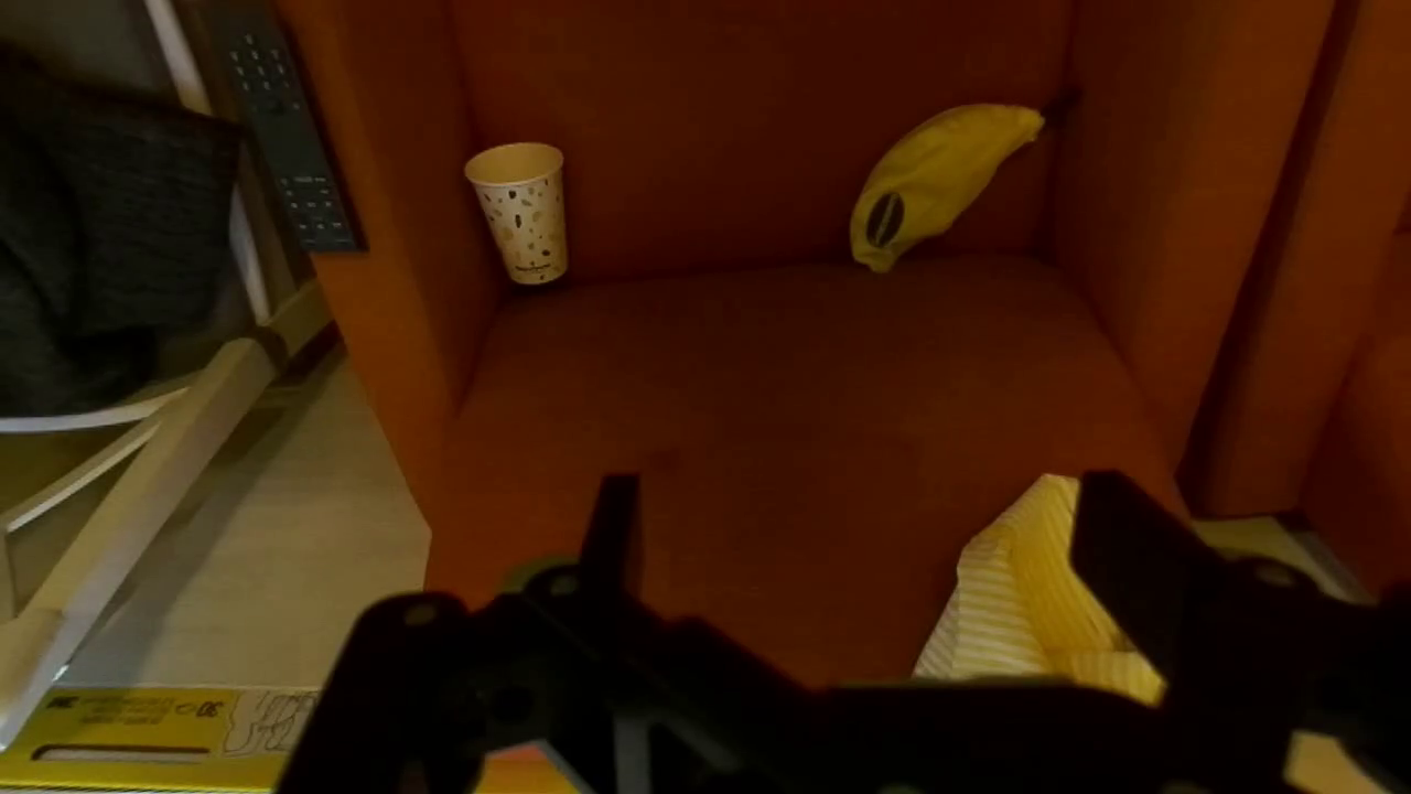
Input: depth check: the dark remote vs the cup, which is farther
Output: the cup
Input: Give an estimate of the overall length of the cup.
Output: 13.1 cm
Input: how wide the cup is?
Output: 7.2 cm
